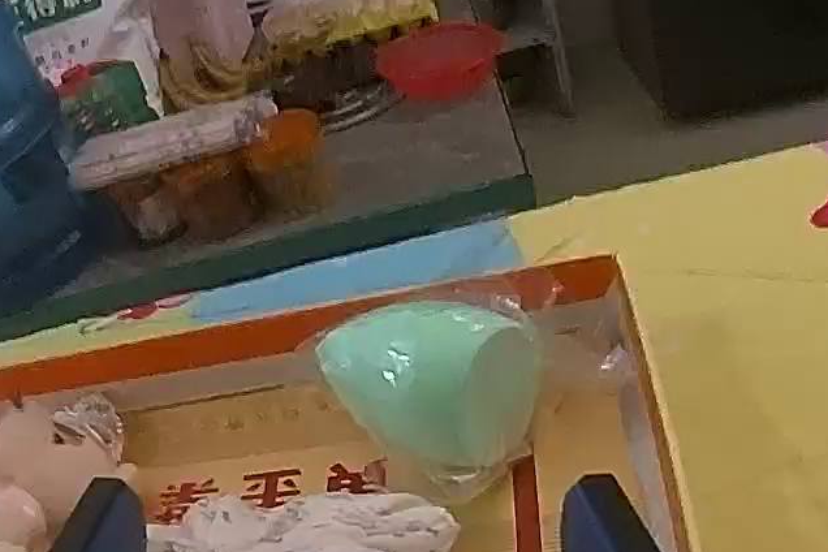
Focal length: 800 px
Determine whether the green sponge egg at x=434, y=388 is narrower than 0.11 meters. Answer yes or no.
Yes

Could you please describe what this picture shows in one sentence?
A rounded object in a clear wrapper sits in a shallow box on a table, with gripper fingers at the bottom edge and a cluttered surface holding containers and a bowl in the background.

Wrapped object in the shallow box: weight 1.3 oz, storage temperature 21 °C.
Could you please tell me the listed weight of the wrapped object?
The listed weight of the wrapped object is 1.3 oz.

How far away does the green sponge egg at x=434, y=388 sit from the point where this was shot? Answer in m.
Approximately 0.190 meters

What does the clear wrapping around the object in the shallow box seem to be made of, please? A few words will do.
Thin transparent plastic

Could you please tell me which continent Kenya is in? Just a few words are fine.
Africa

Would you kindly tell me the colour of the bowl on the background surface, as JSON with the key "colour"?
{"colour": "red"}

